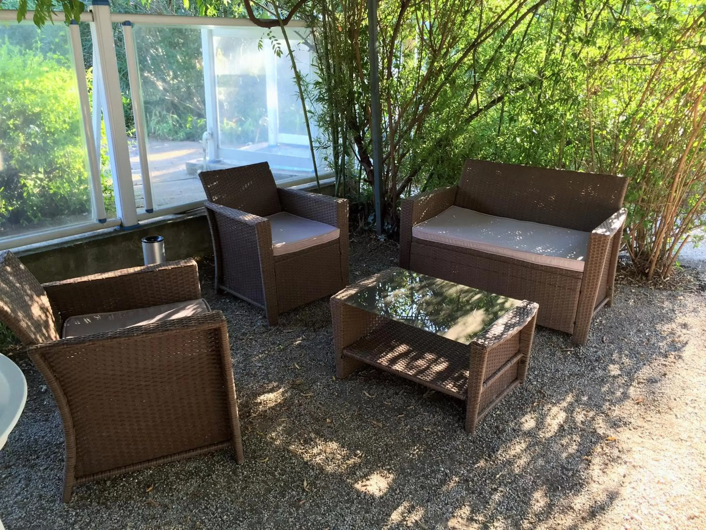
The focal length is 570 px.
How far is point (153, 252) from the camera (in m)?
3.492
